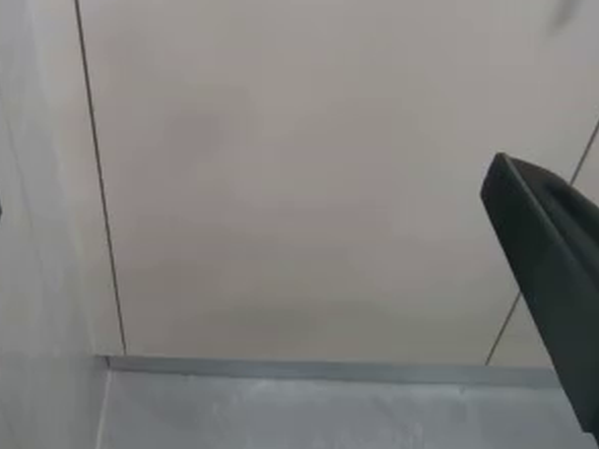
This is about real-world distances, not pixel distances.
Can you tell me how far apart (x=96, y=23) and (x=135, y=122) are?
4.25 inches

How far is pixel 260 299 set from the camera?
76.9cm

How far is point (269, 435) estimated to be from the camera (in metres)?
0.779

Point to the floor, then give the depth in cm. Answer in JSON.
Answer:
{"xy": [319, 445], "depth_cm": 78.4}

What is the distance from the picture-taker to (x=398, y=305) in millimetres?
786

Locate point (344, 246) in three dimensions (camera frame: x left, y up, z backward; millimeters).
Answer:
(-45, -24, -742)

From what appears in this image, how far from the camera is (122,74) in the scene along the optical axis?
0.563 meters

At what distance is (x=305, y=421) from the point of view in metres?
0.800

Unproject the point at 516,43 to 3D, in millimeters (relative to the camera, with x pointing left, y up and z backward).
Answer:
(-177, 151, -580)

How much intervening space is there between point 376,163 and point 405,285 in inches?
6.74

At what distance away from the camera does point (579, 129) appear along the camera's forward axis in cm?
65.0

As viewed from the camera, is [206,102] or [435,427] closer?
[206,102]

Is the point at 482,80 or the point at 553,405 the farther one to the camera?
the point at 553,405

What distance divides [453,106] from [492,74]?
0.140 ft

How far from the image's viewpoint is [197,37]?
0.548m

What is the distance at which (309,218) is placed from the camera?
0.717 meters

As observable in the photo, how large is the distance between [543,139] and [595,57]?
85 mm
